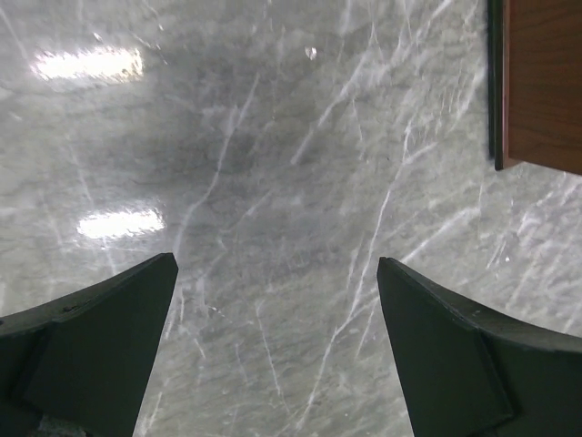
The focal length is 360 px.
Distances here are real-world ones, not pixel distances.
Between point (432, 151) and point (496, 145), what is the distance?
48 mm

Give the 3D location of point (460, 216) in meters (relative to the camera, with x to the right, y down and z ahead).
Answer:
(0.139, -0.004, 0.288)

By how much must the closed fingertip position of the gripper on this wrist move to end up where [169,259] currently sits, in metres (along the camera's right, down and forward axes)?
(-0.043, -0.002, -0.005)

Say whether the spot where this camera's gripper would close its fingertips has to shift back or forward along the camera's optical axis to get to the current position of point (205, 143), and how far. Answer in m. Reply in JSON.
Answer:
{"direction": "forward", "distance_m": 0.061}

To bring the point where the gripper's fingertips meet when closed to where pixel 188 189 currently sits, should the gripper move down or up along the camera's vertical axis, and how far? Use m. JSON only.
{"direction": "up", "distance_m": 0.037}

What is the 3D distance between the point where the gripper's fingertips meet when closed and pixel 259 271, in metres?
0.106

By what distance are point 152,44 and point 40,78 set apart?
5.8 cm

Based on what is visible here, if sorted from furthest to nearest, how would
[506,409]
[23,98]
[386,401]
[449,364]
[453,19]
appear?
[386,401], [453,19], [23,98], [449,364], [506,409]

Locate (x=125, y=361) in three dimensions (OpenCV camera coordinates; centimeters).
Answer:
(-4.9, 4.2, 10.6)

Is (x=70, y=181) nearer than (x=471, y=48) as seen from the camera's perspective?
Yes

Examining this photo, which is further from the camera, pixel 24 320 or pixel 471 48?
pixel 471 48

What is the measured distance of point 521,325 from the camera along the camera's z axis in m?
0.079

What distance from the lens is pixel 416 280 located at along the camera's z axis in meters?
0.112

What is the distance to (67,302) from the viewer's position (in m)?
0.091

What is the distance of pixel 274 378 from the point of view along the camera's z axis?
11.54 inches

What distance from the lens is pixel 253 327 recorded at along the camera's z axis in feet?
0.880

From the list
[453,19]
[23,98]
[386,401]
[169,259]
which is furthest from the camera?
[386,401]

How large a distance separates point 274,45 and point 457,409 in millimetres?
194

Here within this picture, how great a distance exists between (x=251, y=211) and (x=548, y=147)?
0.649 feet

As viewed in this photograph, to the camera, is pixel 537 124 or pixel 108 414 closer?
pixel 108 414

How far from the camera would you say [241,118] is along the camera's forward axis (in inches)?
8.32

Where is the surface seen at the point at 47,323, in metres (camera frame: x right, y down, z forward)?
(-0.052, 0.022, 0.075)

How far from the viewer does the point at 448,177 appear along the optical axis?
27.1 cm

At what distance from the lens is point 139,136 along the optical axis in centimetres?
19.8

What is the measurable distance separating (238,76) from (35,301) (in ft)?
0.599

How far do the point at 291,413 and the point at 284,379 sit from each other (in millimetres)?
43

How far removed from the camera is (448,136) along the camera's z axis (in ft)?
0.846
